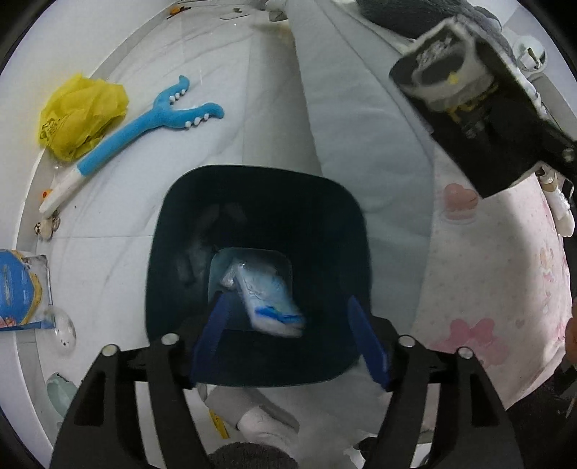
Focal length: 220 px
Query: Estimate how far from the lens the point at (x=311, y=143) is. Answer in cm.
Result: 61cm.
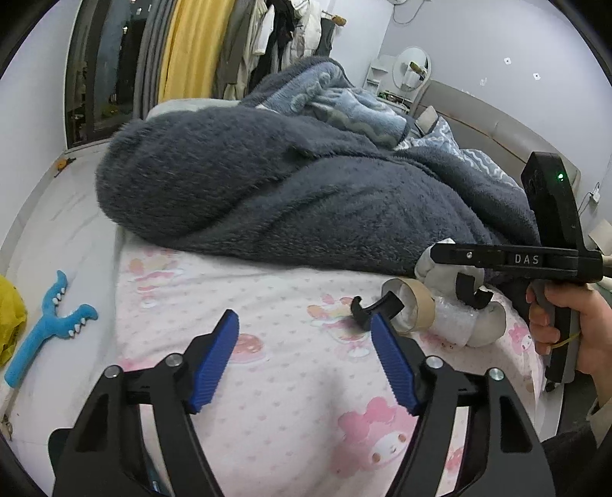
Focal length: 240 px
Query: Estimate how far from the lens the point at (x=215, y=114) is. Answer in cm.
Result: 16cm.
